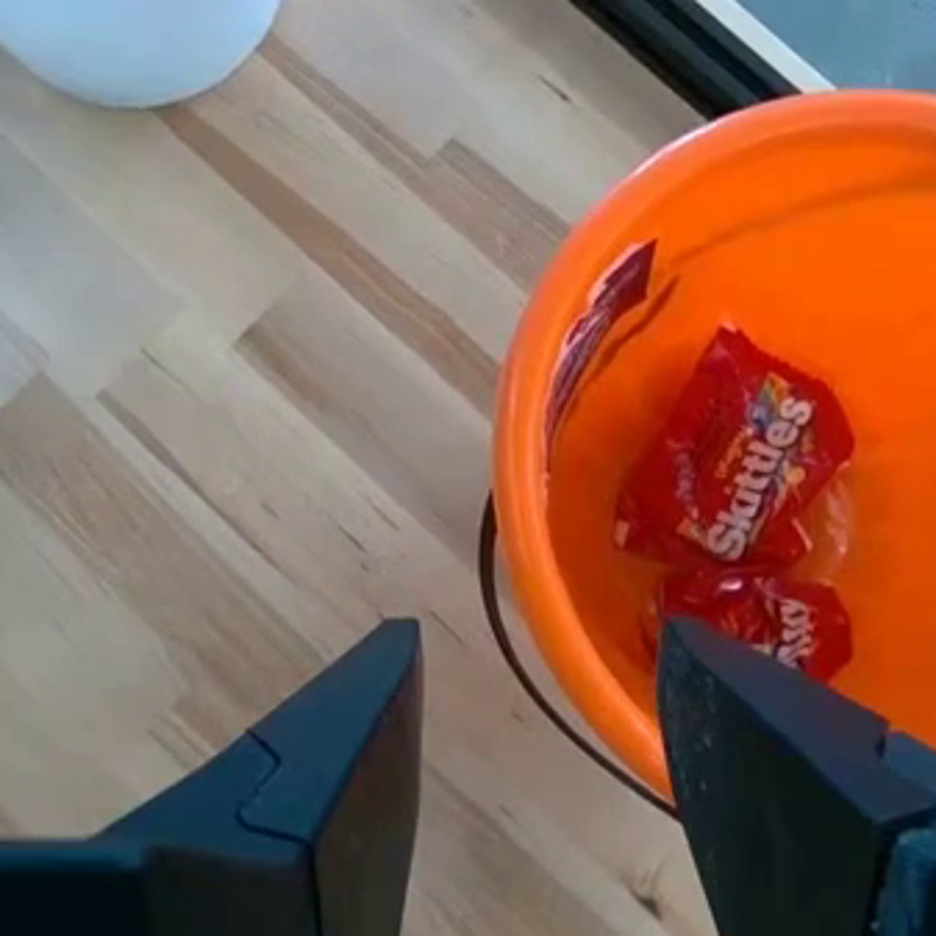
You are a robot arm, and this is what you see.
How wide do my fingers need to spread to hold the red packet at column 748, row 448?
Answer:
Around 0.053 m.
